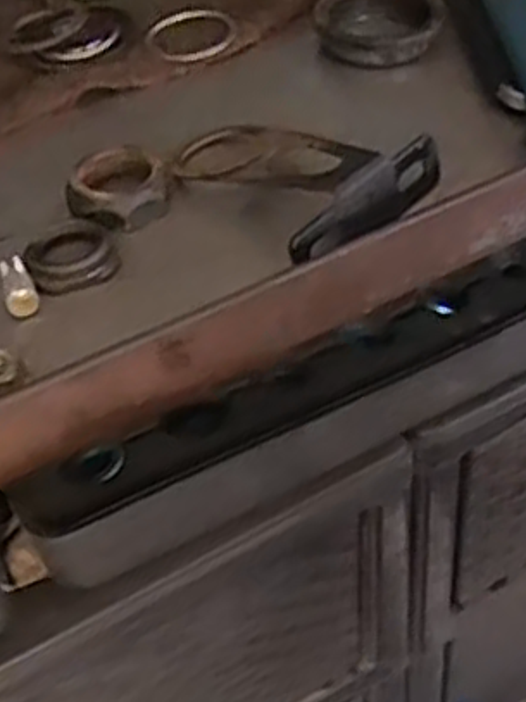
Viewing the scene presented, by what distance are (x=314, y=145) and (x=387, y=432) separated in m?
0.121

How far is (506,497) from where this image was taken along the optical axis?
17.93 inches

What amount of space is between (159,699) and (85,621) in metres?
0.070

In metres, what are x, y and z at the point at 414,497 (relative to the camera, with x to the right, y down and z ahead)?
(0.064, 0.062, 0.417)

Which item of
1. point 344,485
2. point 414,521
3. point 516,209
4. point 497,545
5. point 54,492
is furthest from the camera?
point 497,545

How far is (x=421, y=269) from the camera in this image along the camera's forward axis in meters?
0.281

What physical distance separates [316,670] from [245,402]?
0.171 m

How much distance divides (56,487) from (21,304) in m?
0.076

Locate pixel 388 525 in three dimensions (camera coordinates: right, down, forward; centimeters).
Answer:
(5.4, 7.4, 42.2)

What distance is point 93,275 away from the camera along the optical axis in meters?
0.293

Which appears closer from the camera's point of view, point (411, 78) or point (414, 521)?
point (411, 78)

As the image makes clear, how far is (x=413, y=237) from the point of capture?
0.275 metres

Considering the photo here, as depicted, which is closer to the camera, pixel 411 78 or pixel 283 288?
pixel 283 288

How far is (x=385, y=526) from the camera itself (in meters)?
0.422

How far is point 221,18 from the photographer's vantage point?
0.381 m

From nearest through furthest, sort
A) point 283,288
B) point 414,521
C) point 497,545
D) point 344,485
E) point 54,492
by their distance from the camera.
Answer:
point 283,288
point 54,492
point 344,485
point 414,521
point 497,545

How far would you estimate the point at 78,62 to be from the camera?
373 mm

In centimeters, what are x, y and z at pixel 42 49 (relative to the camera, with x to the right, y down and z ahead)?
(-8.1, -11.1, 38.0)

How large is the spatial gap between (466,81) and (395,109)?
28 mm

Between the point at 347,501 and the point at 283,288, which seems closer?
the point at 283,288

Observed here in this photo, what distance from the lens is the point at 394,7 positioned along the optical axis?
37.2cm

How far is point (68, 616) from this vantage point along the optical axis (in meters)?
0.354

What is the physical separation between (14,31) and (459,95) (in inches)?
6.73
